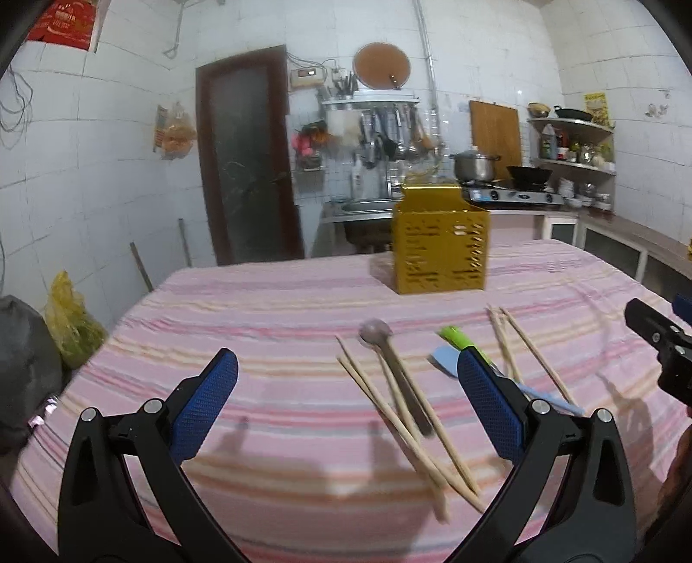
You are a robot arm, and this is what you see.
**Question:** How far is the chopsticks at column 414, row 428 from where the picture was taken? Report lengths in cm.
**Answer:** Estimated at 18.7 cm.

**Question:** whats closer to the camera the spot at pixel column 253, row 457 or the caddy at column 440, row 249
**Answer:** The nearer one is the spot at pixel column 253, row 457.

**Question:** What distance is there between the spot at pixel column 454, row 359 and the caddy at column 440, row 249? Report lengths in cm.
**Answer:** The distance is about 18.7 cm.

**Question:** Out of the spot at pixel column 477, row 359 and the spot at pixel column 139, row 133, which one is the farther away?
**Answer:** I think the spot at pixel column 139, row 133.

**Question:** distance from camera to the spot at pixel column 263, row 71? Report lengths in cm.
**Answer:** It's roughly 130.6 cm from the lens.

**Question:** So how far away from us is the spot at pixel column 143, row 148 in this picture? Report lengths in cm.
**Answer:** Approximately 115.0 cm.

**Question:** Tell me the distance between the camera and the spot at pixel column 379, row 216. Report lengths in cm.
**Answer:** Looks like 110.9 cm.

